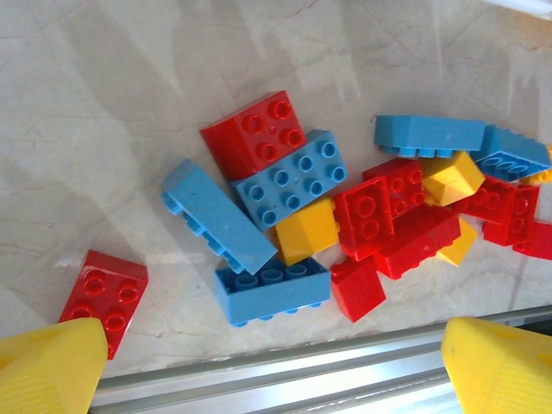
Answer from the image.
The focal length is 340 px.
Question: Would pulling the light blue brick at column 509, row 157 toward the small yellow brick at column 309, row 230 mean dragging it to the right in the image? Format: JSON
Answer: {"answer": "no"}

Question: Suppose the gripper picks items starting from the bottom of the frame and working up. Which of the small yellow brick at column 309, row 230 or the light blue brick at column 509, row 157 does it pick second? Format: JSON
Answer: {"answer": "the light blue brick"}

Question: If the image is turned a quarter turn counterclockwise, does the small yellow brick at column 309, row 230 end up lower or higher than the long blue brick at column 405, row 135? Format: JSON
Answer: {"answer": "lower"}

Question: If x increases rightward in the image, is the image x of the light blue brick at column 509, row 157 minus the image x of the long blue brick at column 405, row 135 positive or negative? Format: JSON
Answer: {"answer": "positive"}

